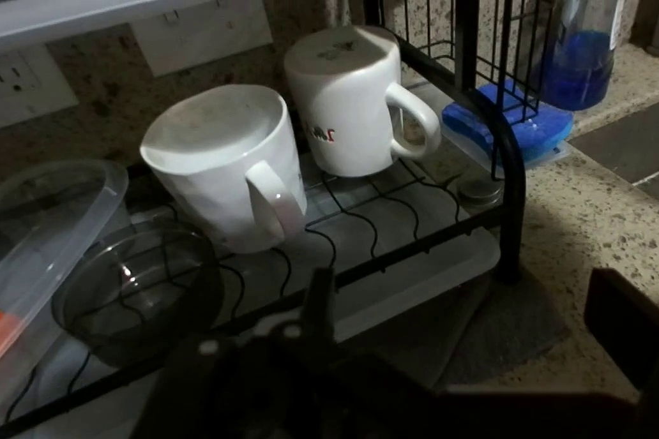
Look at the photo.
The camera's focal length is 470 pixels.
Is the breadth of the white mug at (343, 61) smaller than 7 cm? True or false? false
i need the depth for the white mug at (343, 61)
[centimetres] approx. 36.9 cm
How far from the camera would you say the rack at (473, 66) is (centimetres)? approx. 33.3 cm
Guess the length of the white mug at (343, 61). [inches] approx. 5.0 in
